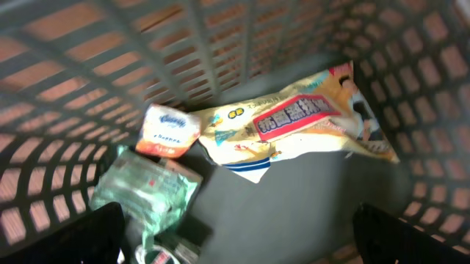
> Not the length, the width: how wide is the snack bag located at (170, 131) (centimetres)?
The width across the snack bag located at (170, 131) works out to 5.2 cm.
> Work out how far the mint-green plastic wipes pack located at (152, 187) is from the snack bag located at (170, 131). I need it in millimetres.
distance from the mint-green plastic wipes pack located at (152, 187) to the snack bag located at (170, 131) is roughly 62 mm
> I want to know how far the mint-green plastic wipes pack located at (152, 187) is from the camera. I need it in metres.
From the lens, the mint-green plastic wipes pack located at (152, 187) is about 0.242 m away.
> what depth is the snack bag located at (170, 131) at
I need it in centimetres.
Measured from the camera, the snack bag located at (170, 131) is 23.0 cm away.
